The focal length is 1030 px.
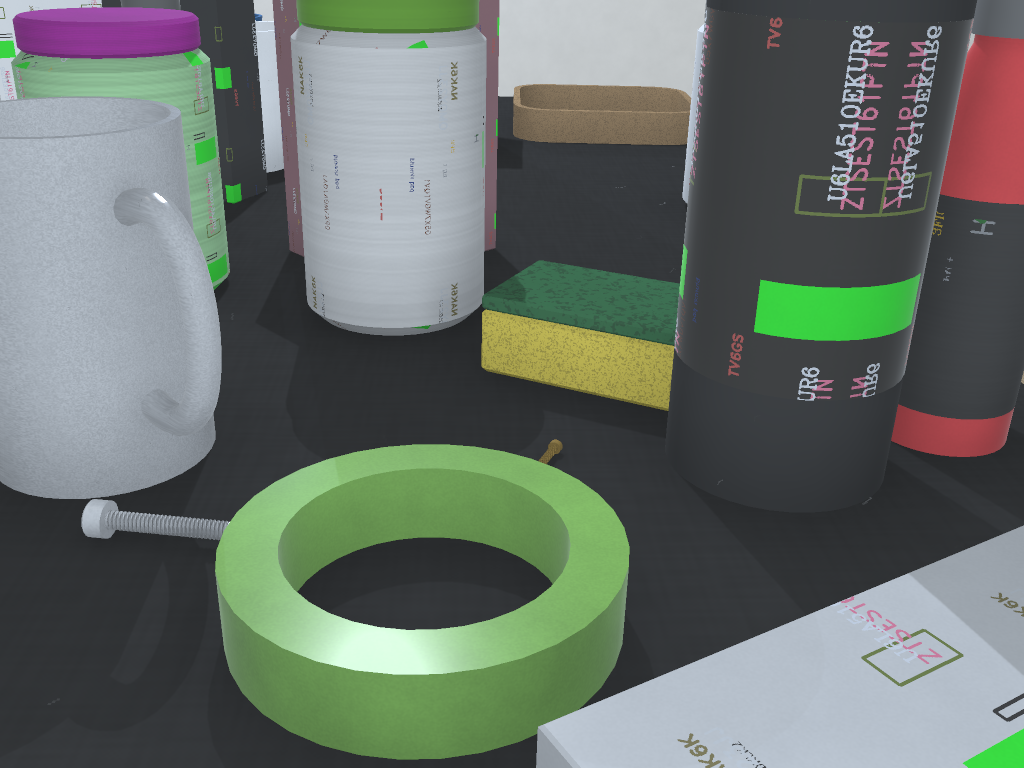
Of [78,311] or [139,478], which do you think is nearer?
[78,311]

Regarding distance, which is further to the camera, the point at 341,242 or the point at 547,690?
the point at 341,242

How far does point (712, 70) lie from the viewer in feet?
0.99

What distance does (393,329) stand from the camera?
459 millimetres

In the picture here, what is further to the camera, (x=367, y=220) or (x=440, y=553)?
(x=367, y=220)

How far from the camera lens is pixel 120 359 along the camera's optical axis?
318 mm

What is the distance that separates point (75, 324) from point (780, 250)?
210mm

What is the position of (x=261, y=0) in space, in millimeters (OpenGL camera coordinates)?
(-707, 1083, -2911)

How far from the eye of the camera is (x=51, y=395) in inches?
12.42

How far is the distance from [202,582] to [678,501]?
0.15 metres

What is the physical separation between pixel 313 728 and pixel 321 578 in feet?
0.21

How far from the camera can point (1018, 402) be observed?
0.41 meters

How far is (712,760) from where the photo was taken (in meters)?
0.18

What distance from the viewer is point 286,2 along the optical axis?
514 mm

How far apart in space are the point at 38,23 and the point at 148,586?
0.892ft

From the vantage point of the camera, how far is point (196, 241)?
0.955 feet

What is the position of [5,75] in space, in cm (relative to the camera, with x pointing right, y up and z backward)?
(-35.1, 21.4, -71.5)
